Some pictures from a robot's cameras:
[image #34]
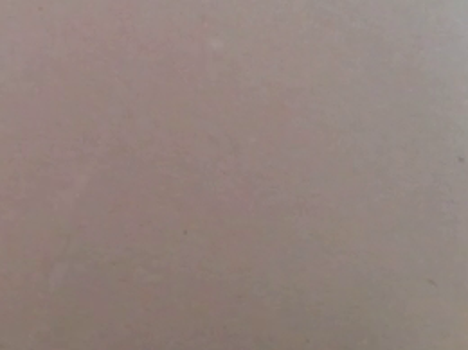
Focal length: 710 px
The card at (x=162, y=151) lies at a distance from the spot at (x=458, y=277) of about 4 cm.
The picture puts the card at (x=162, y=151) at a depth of 9 cm.
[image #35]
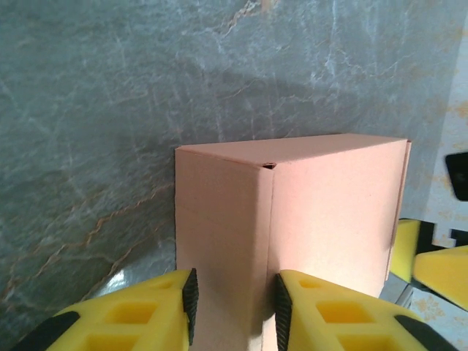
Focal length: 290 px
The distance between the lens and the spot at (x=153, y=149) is 10 cm.
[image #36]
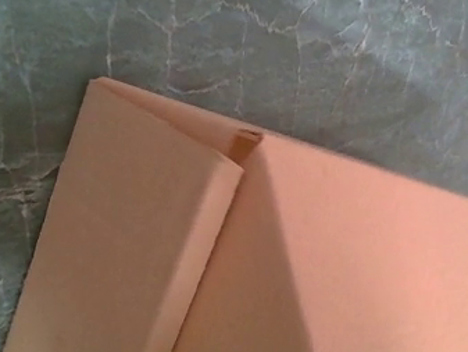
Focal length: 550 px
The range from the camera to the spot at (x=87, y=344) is 10 cm.
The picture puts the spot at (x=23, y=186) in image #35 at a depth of 7 cm.
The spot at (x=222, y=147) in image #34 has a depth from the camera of 10 cm.
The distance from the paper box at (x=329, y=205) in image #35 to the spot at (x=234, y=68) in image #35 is 7 cm.
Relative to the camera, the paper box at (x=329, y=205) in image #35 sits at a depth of 11 cm.
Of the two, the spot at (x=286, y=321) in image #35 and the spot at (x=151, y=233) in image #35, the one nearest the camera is the spot at (x=286, y=321) in image #35.
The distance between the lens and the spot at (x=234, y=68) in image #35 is 12 cm.
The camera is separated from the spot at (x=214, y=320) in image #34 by 10 cm.
